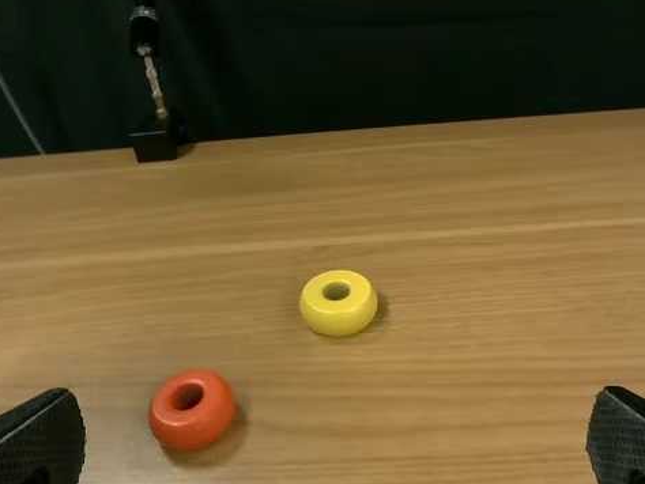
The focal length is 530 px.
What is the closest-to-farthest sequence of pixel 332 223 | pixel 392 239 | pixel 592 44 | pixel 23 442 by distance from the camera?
1. pixel 23 442
2. pixel 392 239
3. pixel 332 223
4. pixel 592 44

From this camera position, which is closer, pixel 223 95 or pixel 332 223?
pixel 332 223

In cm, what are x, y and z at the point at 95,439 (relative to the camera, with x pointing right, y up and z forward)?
(-12.1, -10.6, 28.5)

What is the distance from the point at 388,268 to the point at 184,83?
17.89 inches

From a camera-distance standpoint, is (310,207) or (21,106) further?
(21,106)

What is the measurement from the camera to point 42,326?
0.369 m

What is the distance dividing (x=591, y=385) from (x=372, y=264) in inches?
6.48

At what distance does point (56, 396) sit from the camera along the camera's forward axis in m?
0.091

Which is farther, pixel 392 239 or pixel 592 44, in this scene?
pixel 592 44

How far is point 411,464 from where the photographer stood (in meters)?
0.252

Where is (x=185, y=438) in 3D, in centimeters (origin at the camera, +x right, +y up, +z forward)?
(-6.7, -9.7, 26.2)

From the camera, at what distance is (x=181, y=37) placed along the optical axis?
0.667 meters

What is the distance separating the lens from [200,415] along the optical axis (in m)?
0.265

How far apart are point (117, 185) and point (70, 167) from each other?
0.099 m

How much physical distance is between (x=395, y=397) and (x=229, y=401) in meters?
0.088

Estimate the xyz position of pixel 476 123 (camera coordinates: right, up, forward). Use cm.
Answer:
(17.4, 13.4, 58.7)

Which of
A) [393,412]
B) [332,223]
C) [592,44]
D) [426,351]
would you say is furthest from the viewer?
[592,44]

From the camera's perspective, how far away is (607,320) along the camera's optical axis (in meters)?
0.316

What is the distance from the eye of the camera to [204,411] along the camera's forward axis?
267 mm

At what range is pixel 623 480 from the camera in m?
0.083

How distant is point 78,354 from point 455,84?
54.1 centimetres

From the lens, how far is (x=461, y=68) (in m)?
0.660
